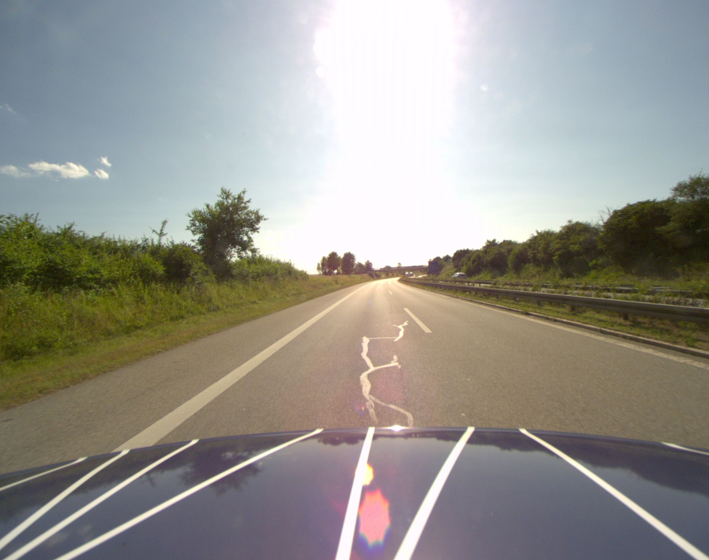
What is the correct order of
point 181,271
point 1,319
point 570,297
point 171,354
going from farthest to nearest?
1. point 181,271
2. point 570,297
3. point 1,319
4. point 171,354

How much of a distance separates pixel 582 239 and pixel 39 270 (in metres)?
45.7

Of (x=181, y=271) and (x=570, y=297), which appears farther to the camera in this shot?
(x=181, y=271)

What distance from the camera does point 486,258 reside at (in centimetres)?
6086

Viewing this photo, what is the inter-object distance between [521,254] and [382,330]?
4931 centimetres

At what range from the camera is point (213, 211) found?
22.5 m

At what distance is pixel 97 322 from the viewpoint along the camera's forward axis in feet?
33.2

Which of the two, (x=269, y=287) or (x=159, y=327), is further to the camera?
(x=269, y=287)

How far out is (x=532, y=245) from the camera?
4623cm

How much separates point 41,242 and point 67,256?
106 cm

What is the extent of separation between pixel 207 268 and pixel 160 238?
155 inches

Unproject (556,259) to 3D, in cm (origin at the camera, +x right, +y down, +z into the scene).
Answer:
(2589, -259, 3589)

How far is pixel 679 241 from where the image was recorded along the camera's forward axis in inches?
887

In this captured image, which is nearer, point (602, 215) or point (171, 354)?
point (171, 354)

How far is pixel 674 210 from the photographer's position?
72.1 feet

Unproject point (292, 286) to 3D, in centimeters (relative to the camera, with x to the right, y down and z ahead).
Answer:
(-672, 71, 3325)

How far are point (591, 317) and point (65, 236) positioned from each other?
1933 centimetres

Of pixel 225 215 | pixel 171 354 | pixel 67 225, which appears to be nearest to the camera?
pixel 171 354

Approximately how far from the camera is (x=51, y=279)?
34.2 feet

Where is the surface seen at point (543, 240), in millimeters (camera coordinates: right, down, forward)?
(27564, -5768, 41063)

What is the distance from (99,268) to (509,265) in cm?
5683

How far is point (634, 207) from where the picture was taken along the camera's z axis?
2770 cm

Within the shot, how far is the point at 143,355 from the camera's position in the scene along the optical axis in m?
6.75
